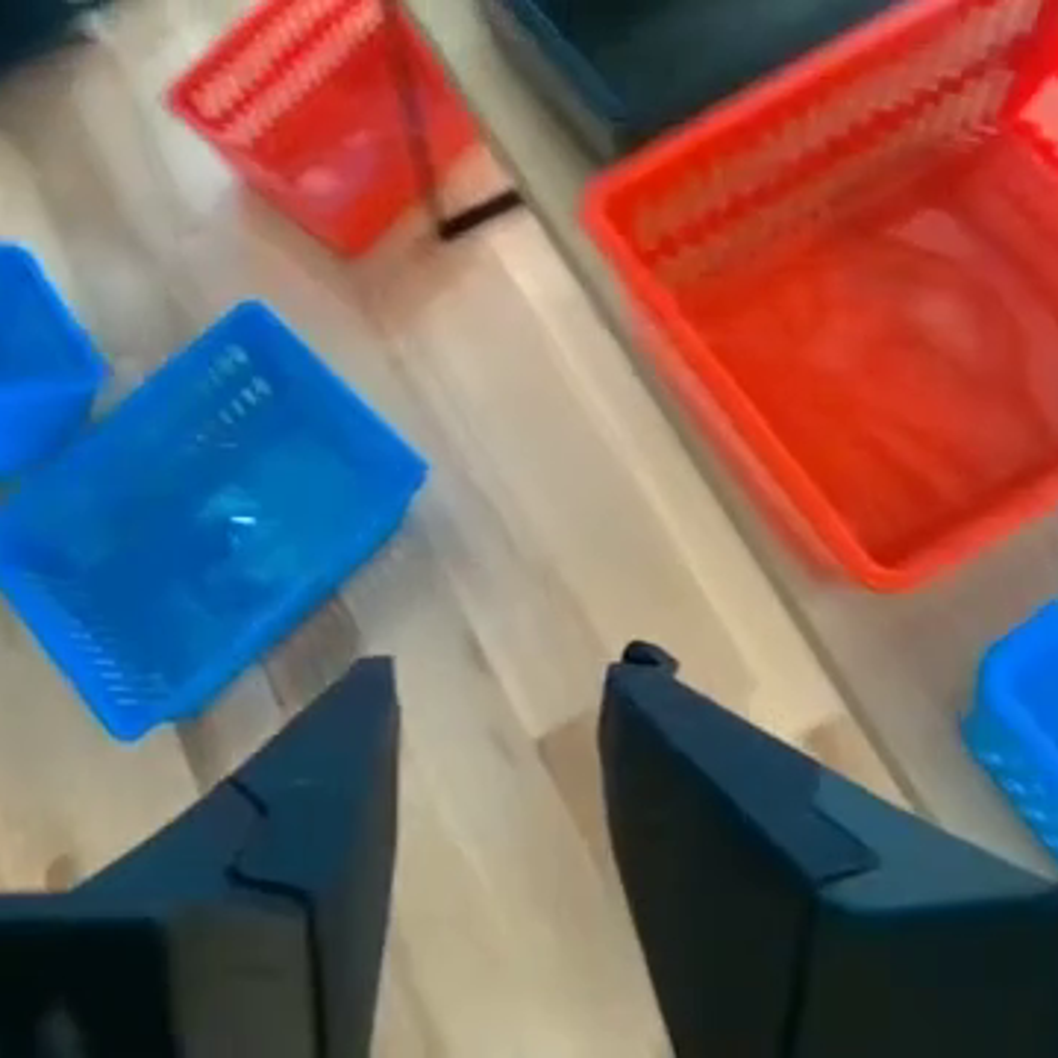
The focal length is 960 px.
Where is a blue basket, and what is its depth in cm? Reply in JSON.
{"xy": [171, 545], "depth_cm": 41.9}
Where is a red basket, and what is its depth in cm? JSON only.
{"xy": [968, 251], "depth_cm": 26.1}
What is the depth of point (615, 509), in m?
0.401
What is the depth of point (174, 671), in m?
0.404
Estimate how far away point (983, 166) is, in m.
0.267
